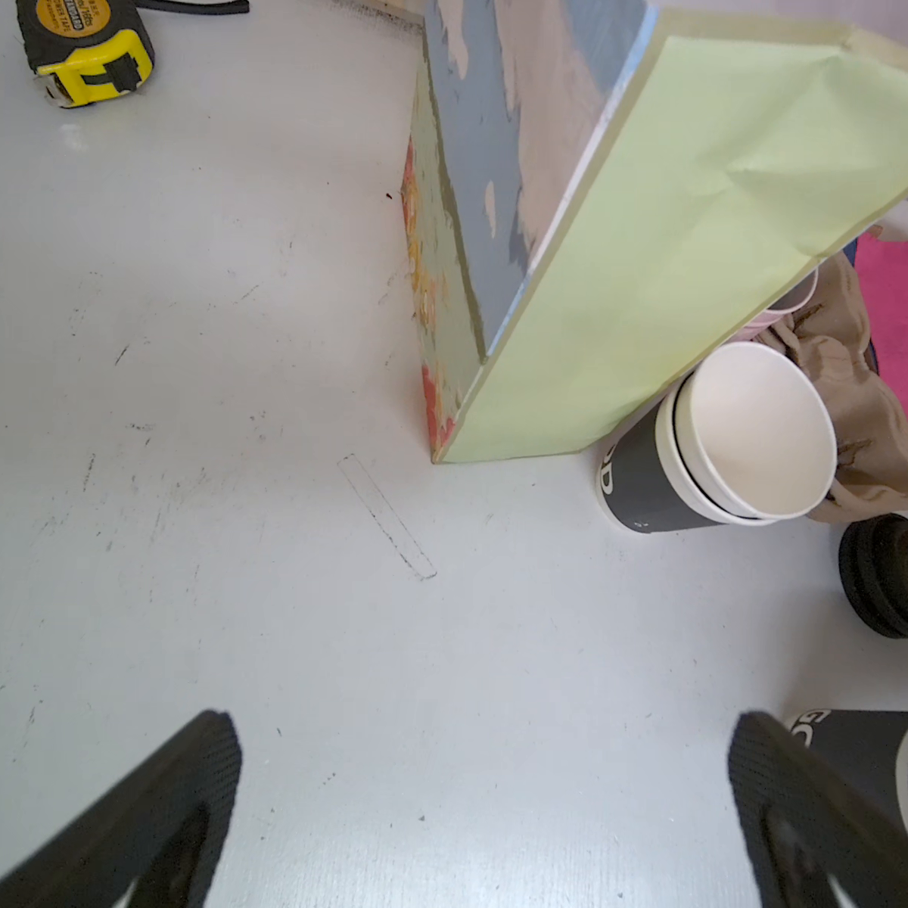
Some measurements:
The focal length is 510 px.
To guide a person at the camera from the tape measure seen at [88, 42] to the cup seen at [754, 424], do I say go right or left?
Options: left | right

right

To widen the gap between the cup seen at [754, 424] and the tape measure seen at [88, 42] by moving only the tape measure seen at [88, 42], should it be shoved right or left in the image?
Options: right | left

left

